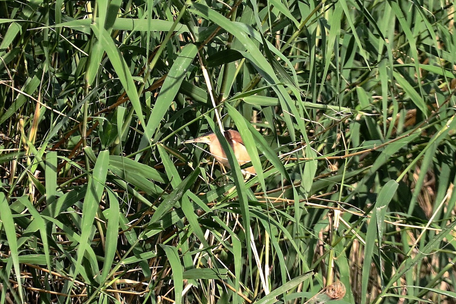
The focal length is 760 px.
Which is the closer of the two, the curved blade of grass at pixel 91,204 or the yellow bittern at pixel 219,151? Answer: The nearer one is the curved blade of grass.
The spot at pixel 17,45 — depth? Measure in metres. Answer: Roughly 2.16 meters from the viewpoint.
Distance of the spot at pixel 266,62 from camera < 4 meters? Answer: Yes.
Depth estimate for the spot at pixel 173,79, please. Measure in metres. Answer: Somewhere near 1.97 meters.
camera to the spot at pixel 261,56 distance pls
Measure in metres. Answer: I'd estimate 1.89 meters.
